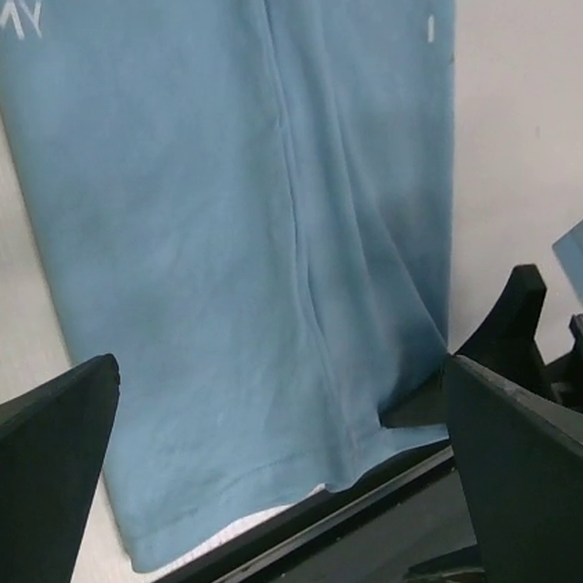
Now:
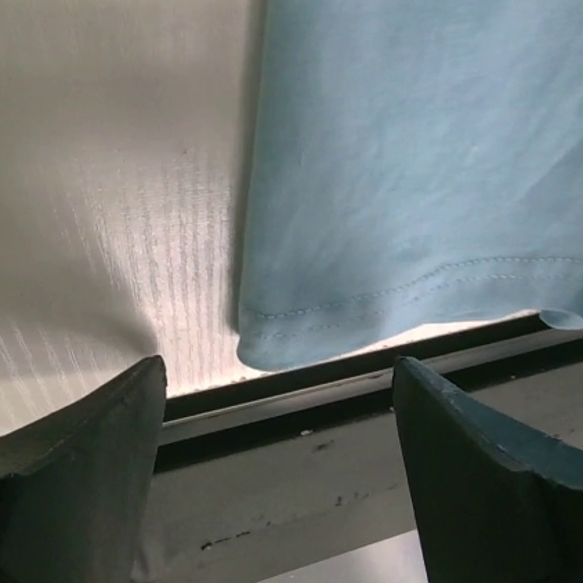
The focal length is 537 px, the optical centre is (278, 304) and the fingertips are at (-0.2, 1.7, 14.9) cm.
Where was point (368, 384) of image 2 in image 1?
[240, 576]
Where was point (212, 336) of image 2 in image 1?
[105, 563]
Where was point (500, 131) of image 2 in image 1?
[228, 405]
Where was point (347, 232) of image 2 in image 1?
[166, 480]
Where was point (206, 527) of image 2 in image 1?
out of view
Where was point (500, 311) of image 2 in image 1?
[295, 493]
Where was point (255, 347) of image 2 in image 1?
[136, 559]
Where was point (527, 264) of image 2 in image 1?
[290, 462]
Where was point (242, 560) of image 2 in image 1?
out of view
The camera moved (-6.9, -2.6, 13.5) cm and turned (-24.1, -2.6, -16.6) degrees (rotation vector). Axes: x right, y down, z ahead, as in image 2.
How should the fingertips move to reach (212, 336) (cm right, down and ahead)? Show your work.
Match in image 1: (105, 563)
Lens distortion: too large to triangulate
Estimated depth ≈ 15.9 cm
Right of the camera = (x - centre x) * depth / focal length = (212 - 278) * 15.9 / 537 = -2.0 cm
Down from the camera = (y - centre y) * depth / focal length = (336 - 304) * 15.9 / 537 = 0.9 cm
Offset = (right, down, depth) - fingertips = (-2.0, 0.9, 15.9) - (-0.2, 1.7, 14.9) = (-1.8, -0.8, 1.0) cm
If I closed now, would that point be between the fingertips? maybe
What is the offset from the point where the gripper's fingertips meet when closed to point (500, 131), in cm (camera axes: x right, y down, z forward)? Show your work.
Match in image 1: (228, 405)
Lens distortion: small
With the camera's turn undone = (228, 405) rotated by (24.1, 2.6, 16.6) degrees = (258, 163)
Disparity in x = 258 - 500 = -242 px
Pixels from centre = 258 - 278 = -20 px
Depth = (focal length * move right - pixels from centre * move ahead) / disparity = (537 * (-6.9) - (-20) * 13.5) / (-242) = (-3705.3 - (-270)) / (-242) = -3435.3 / (-242) = 14.2 cm
Right of the camera = (x - centre x) * depth / focal length = (500 - 278) * 14.2 / 537 = 5.9 cm
Down from the camera = (y - centre y) * depth / focal length = (131 - 304) * 14.2 / 537 = -4.6 cm
Offset = (right, down, depth) - fingertips = (5.9, -4.6, 14.2) - (-0.2, 1.7, 14.9) = (6.1, -6.3, -0.7) cm
If I closed now, would that point be between the fingertips? no
